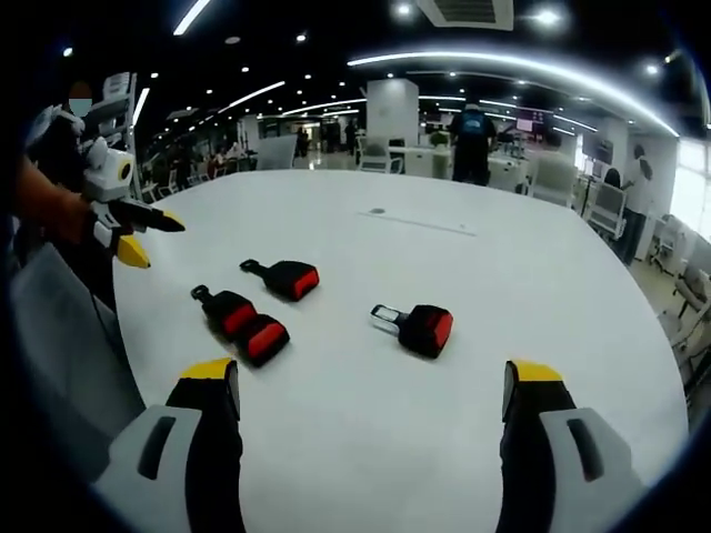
the spot at pixel (546, 195) depth estimate (cm): 173.4
depth margin the spot at pixel (306, 116) over the spot at pixel (510, 197) (cm): 461.0
the spot at pixel (369, 439) range from camera (cm): 14.6
the spot at pixel (480, 410) distance from lens (cm): 15.8
the spot at pixel (510, 197) / the spot at pixel (369, 439) distance (cm): 107.7
closer one (the spot at pixel (370, 194), the spot at pixel (300, 182)): spot at pixel (370, 194)
